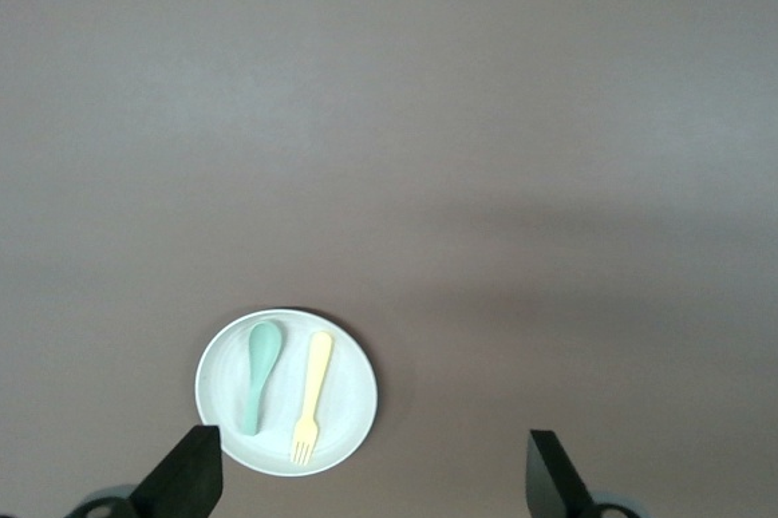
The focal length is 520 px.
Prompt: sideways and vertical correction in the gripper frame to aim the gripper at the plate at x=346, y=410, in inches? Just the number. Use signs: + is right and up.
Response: -2.4, -5.6

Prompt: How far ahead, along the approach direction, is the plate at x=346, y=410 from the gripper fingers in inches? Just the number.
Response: 16.4

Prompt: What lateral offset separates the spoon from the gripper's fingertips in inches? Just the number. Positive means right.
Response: -5.8

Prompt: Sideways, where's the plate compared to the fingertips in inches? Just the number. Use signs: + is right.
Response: -2.4

